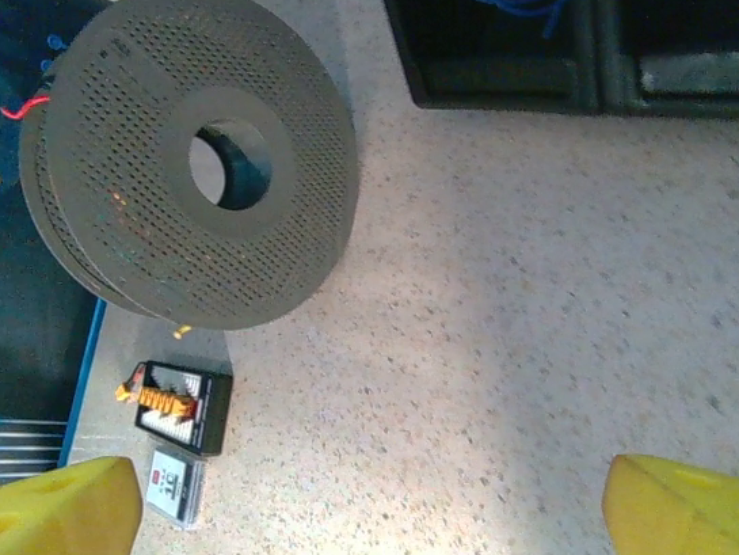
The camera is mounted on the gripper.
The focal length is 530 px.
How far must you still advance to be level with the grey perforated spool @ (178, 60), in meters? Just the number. 0.245
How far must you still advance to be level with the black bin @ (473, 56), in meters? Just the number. 0.227
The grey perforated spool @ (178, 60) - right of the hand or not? no
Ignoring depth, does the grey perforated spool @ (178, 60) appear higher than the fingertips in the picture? yes
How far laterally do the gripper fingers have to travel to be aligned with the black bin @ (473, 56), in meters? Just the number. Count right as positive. +0.054
